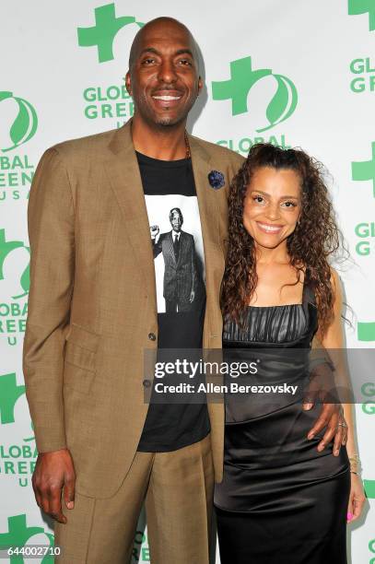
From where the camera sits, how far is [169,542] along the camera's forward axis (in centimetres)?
194

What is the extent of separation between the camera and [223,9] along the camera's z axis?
97.0 inches

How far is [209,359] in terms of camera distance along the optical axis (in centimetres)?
187

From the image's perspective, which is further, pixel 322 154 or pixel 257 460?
pixel 322 154

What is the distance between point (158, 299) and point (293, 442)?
0.64 m

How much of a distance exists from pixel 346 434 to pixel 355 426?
30.2 inches

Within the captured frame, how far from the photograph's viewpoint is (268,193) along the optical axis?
1938 millimetres

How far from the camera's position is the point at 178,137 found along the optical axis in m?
1.94

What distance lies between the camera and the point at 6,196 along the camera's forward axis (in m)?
2.64

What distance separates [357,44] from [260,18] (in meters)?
0.42

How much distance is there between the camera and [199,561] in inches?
78.5

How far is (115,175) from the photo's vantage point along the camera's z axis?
5.89ft

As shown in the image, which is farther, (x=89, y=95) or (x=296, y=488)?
(x=89, y=95)

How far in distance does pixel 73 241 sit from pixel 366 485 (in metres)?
1.83

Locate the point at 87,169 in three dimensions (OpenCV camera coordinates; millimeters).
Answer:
(-305, -346, 1784)

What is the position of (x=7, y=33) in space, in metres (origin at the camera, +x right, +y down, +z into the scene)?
(-0.79, -1.08, 2.54)

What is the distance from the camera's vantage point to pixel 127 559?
1921mm

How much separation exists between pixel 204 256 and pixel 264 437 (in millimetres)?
615

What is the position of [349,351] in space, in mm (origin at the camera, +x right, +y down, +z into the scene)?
(730, 313, 2619)

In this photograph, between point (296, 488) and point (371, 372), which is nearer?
point (296, 488)

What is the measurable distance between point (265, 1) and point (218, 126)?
0.54 meters
